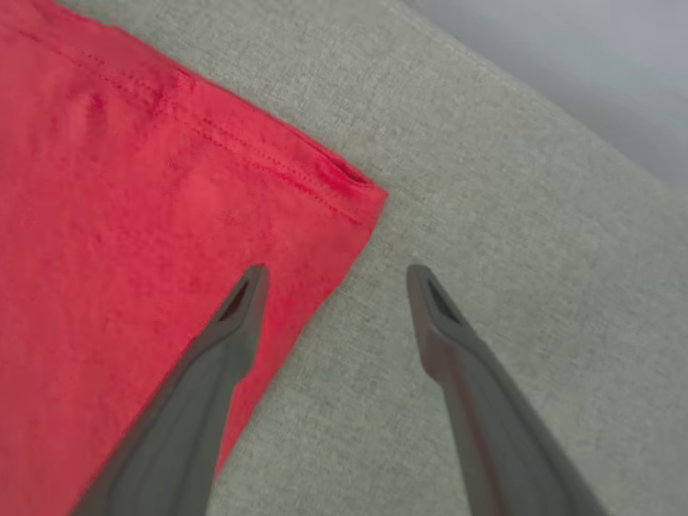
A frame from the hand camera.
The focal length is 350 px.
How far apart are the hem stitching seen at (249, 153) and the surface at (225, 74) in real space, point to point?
33 millimetres.

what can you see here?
a piece of red fabric with a stitched hem, a greyish-beige textured surface, a plain pale grey area in one corner and two dark gripper fingers.

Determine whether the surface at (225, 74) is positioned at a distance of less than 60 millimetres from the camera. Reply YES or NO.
NO.

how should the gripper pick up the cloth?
pinch it gently near the corner and lift slowly so it doesn't slip or bunch up.

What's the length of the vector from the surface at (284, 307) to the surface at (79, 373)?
83 millimetres.

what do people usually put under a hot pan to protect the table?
a trivet

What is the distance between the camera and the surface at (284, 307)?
141 millimetres.

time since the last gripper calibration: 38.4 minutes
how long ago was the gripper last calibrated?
it was last calibrated 38.4 minutes ago.

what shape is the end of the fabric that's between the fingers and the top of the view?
it comes to a pointed corner, a bit rounded at the tip.

